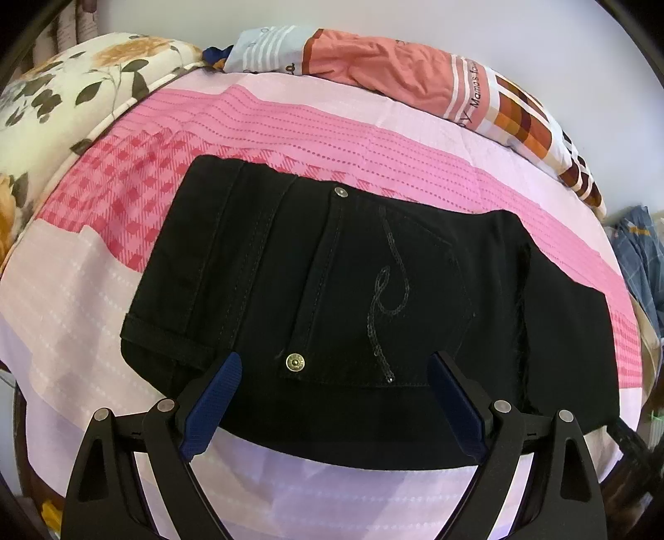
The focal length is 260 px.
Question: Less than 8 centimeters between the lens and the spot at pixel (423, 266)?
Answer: no

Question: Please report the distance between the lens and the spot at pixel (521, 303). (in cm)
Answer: 18.5 centimeters

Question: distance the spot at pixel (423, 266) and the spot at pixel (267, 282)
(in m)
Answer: 0.105 meters

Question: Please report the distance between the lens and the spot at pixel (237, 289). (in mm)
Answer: 129 millimeters

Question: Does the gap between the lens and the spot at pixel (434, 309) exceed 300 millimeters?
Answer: no

